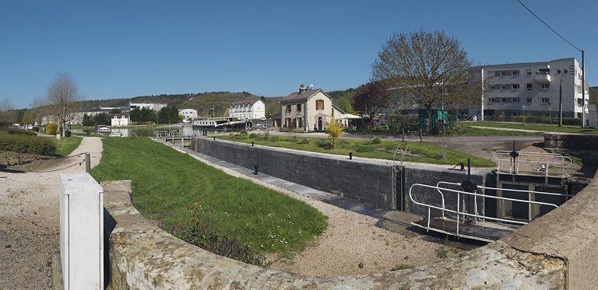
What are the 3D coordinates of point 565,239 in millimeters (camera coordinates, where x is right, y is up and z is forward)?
(1520, -541, 2365)

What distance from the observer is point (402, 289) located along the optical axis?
7.82ft

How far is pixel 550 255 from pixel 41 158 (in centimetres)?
1874

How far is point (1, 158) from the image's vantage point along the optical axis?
16266mm

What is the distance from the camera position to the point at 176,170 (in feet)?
62.1

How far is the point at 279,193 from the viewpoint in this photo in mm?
15469

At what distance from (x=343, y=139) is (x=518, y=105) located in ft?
119

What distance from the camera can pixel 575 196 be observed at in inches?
132

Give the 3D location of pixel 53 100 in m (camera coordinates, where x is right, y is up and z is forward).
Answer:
(-23.78, 4.30, 40.19)

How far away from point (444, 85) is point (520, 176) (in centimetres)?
2041

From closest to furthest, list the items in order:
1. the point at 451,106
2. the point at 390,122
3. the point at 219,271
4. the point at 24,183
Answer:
the point at 219,271 → the point at 24,183 → the point at 451,106 → the point at 390,122

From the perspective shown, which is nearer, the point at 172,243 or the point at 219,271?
the point at 219,271

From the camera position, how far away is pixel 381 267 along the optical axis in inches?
321

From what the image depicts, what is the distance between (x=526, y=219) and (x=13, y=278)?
456 inches

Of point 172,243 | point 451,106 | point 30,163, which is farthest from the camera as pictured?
point 451,106

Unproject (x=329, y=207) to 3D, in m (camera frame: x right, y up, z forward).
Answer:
(1.06, -2.17, 14.28)

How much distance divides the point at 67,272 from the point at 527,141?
20.8 meters

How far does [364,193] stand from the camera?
15.7 metres

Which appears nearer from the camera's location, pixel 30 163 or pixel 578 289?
pixel 578 289

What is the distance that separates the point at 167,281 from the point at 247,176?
18.9 m

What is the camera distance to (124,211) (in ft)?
16.7

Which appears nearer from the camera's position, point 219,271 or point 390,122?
point 219,271

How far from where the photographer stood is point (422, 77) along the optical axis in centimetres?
3133
